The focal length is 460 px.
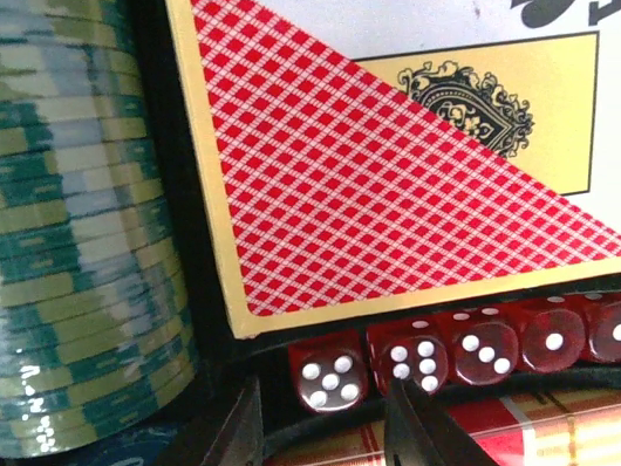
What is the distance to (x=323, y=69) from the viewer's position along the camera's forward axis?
7.5cm

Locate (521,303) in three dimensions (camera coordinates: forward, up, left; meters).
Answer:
(0.102, -0.016, -0.048)

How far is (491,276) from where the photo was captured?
0.291ft

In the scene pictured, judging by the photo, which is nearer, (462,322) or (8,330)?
(8,330)

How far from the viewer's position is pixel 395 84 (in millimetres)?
77

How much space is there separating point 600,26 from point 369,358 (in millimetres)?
77

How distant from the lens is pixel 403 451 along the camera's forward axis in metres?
0.081

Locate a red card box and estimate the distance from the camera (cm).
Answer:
(420, 158), 8.1 cm

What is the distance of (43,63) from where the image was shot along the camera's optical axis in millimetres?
63

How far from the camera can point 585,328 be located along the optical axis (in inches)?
3.96

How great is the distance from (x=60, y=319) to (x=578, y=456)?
110 millimetres

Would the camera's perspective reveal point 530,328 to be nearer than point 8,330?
No

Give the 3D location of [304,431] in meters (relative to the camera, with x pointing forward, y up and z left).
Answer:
(0.100, -0.044, 0.001)

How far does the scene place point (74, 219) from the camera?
67 millimetres

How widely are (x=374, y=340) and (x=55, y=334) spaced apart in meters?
0.061

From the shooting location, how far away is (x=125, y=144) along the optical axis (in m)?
0.072

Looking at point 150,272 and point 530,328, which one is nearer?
point 150,272

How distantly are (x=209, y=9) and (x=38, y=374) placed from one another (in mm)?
60
